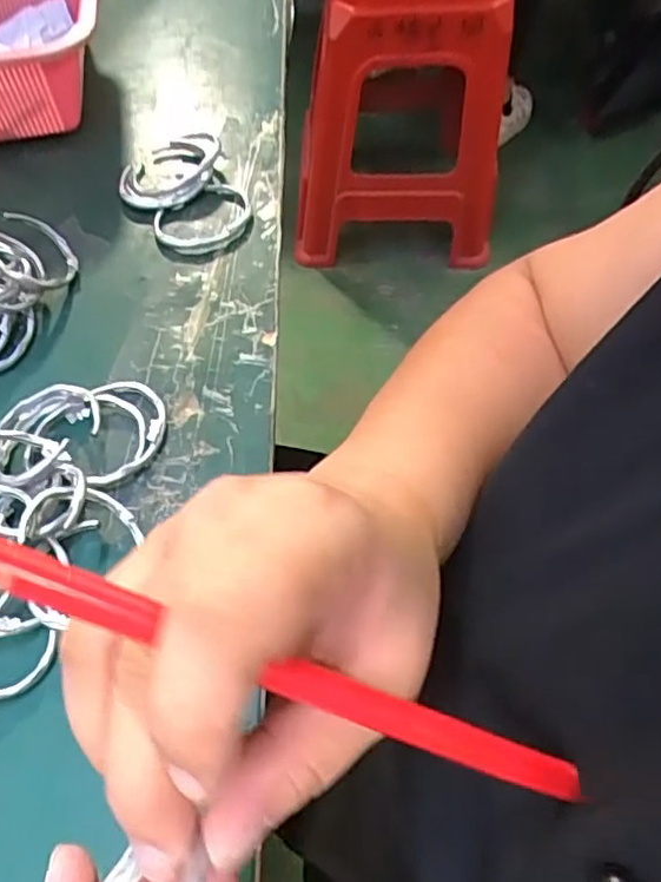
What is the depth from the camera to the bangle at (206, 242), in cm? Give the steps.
Edge pixels: (160, 245), (247, 197)
Physical span across the line of sight ~ 6.6 cm
Apparent span = sqrt((247 - 160)**2 + (245 - 197)**2) = 99 px
Focal length ~ 710 px
Depth = focal length * physical span / apparent span = 710 * 6.6 / 99 = 47.3 cm
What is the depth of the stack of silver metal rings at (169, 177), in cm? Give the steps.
Edge pixels: (119, 196), (222, 147)
Physical span across the line of sight ~ 7.9 cm
Apparent span = sqrt((222 - 119)**2 + (196 - 147)**2) = 114 px
Depth = focal length * physical span / apparent span = 710 * 7.9 / 114 = 49.2 cm
